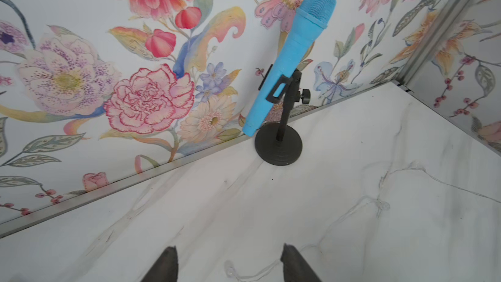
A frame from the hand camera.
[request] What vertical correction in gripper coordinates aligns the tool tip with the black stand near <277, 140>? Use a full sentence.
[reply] The up/down offset of the black stand near <277, 140> from the tool axis, in the gripper's own frame, is 0.119 metres down.
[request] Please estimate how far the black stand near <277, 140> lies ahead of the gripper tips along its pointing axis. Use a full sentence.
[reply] In the gripper's forward direction, the gap from the tips to the black stand near <277, 140> measures 0.359 metres.
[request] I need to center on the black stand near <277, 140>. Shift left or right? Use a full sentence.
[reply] Horizontally, the black stand near <277, 140> is offset from the gripper to the right.
